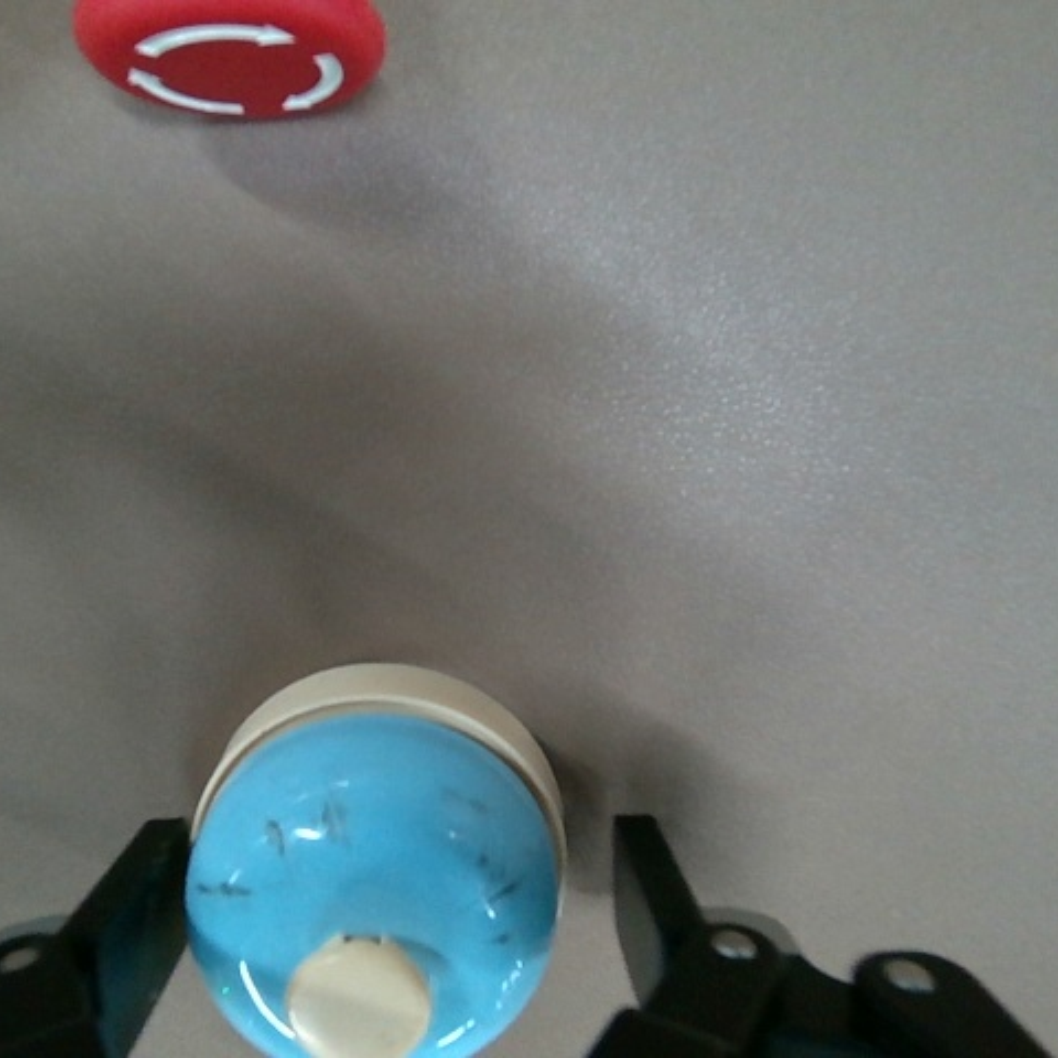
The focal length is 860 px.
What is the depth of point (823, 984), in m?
0.11
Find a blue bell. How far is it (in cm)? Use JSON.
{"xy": [375, 871], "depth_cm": 11.8}
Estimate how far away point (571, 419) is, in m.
0.14
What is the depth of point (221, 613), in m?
0.14
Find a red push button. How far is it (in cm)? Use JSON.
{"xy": [234, 49], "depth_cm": 10.4}
